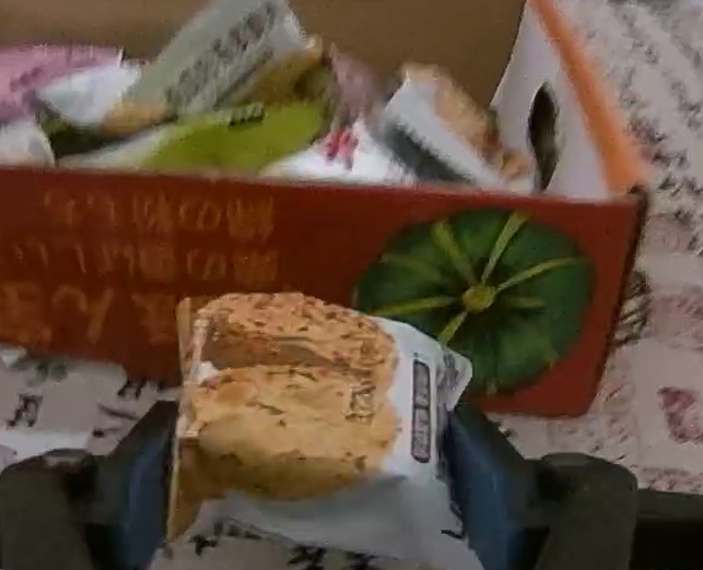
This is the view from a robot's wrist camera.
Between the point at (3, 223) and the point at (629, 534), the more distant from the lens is the point at (3, 223).
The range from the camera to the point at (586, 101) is 0.244 m.
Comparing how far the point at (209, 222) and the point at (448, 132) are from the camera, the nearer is the point at (209, 222).
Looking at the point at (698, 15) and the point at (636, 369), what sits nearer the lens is the point at (636, 369).
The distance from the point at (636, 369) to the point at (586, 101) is 0.085 m.
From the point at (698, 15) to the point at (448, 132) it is 0.532 m.
